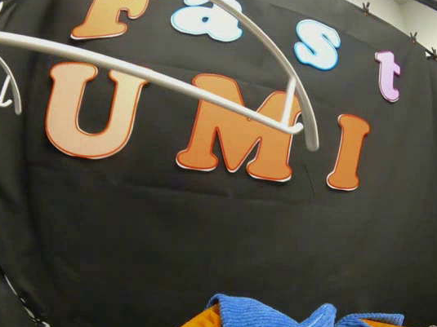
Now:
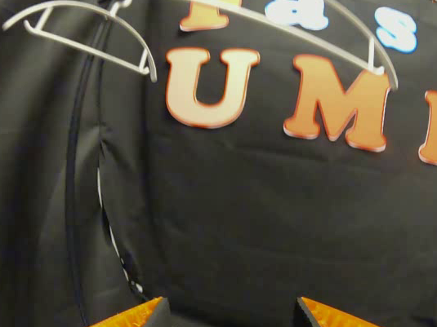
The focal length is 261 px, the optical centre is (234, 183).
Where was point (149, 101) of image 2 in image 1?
[30, 125]
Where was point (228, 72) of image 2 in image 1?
[115, 94]
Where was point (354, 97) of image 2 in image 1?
[258, 122]
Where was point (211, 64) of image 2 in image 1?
[97, 83]
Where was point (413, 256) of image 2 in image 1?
[325, 284]
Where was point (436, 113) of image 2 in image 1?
[348, 137]
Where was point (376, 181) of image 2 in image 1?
[279, 213]
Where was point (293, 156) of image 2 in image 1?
[187, 191]
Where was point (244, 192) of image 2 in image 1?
[134, 230]
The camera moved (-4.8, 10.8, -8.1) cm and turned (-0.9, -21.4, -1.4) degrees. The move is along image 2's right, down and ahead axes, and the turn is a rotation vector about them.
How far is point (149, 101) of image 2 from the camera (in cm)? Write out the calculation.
Match in image 1: (30, 125)
Lens distortion: too large to triangulate
Depth ≈ 86.7 cm
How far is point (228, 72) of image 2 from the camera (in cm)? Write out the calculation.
Match in image 1: (115, 94)
Lens distortion: too large to triangulate
Depth ≈ 78.6 cm
